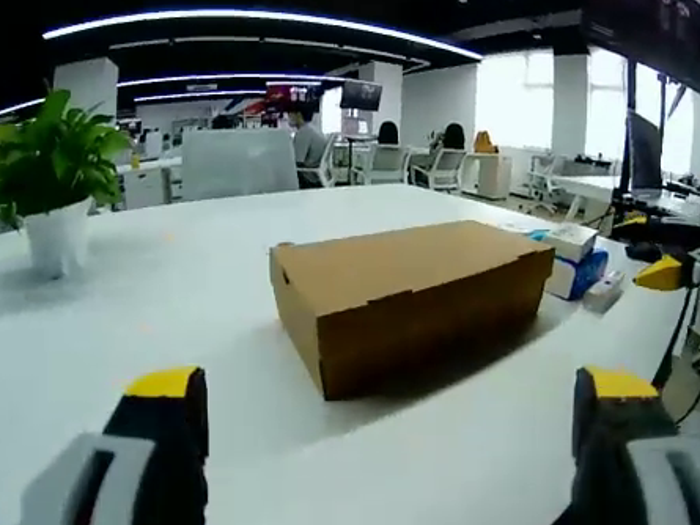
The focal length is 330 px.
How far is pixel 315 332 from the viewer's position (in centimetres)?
24.6

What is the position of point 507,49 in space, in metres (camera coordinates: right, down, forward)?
(2.469, -3.384, 4.048)

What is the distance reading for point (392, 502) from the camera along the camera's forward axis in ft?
0.580

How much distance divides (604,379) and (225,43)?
5908 millimetres

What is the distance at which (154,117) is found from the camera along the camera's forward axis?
503.8 centimetres

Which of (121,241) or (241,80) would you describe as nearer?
(121,241)

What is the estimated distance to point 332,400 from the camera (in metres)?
0.275

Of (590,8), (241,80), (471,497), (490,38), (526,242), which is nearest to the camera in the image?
(471,497)

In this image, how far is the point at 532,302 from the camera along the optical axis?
37.1 centimetres

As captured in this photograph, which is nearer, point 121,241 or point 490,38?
point 121,241

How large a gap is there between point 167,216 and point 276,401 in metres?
0.801

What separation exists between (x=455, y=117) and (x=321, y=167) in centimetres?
364.9

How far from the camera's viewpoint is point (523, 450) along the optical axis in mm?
202

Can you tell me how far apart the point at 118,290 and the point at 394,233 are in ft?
1.435

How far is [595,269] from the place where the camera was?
412mm

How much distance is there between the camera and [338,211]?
0.917 metres

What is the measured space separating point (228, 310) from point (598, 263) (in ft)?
1.814

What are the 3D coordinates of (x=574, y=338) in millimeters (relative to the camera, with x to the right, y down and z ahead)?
(265, 100, 325)

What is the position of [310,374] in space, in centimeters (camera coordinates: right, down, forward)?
(-3.8, 10.6, 30.0)

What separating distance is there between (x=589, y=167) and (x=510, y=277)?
452.0 cm

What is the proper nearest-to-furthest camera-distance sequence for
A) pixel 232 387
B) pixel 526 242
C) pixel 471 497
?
pixel 471 497
pixel 232 387
pixel 526 242

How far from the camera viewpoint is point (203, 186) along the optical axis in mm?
1130

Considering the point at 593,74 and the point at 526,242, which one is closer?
the point at 526,242
